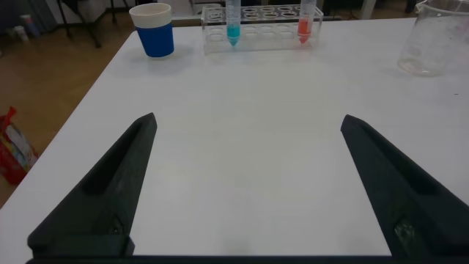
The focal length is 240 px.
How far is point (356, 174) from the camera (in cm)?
27.0
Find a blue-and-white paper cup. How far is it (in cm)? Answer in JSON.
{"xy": [154, 41], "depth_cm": 45.5}
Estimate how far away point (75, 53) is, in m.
2.193
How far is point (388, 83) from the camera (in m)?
0.405
